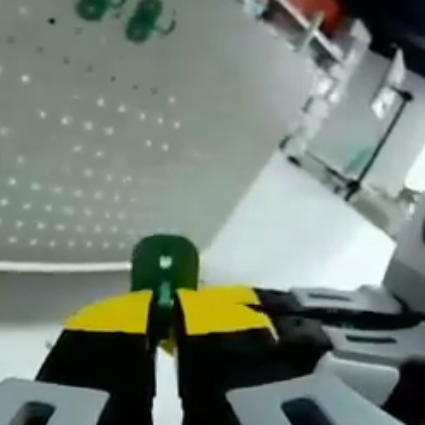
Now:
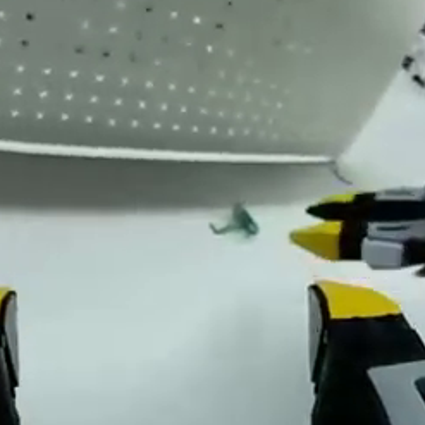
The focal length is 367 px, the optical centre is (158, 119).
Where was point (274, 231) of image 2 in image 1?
hidden
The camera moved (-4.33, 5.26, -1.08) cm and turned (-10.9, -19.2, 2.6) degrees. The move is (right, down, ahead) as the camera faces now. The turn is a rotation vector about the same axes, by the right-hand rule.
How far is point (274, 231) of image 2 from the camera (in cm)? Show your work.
Match in image 1: hidden, so can't triangulate
Estimated depth ≈ 40.2 cm
